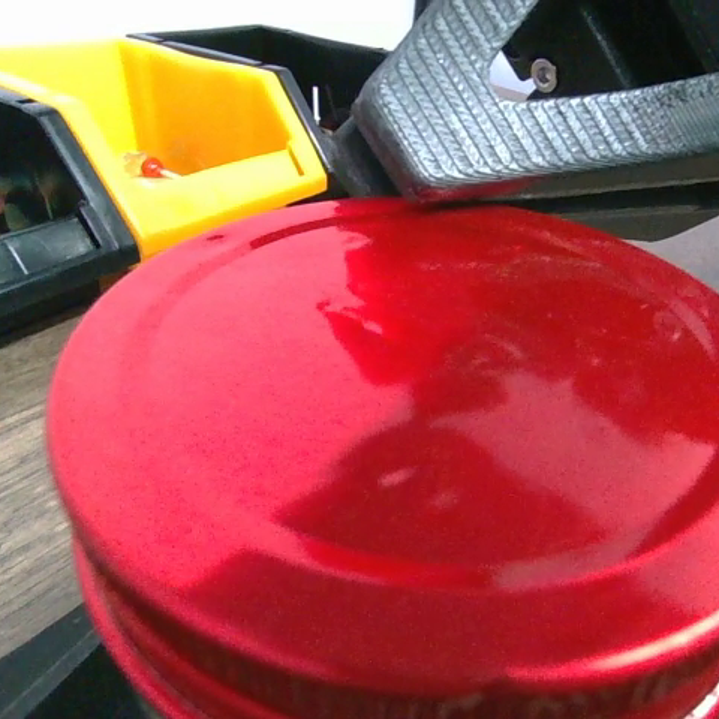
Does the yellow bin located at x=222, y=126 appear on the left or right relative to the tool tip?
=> I'm going with left.
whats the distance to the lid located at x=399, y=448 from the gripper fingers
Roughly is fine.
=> Something like 52 mm.
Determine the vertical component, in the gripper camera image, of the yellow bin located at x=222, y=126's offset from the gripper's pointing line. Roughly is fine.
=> 54 mm up in the tool frame.
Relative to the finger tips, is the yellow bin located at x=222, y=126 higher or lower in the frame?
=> The yellow bin located at x=222, y=126 is higher in the frame.
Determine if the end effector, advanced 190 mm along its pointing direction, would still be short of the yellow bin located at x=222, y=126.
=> yes
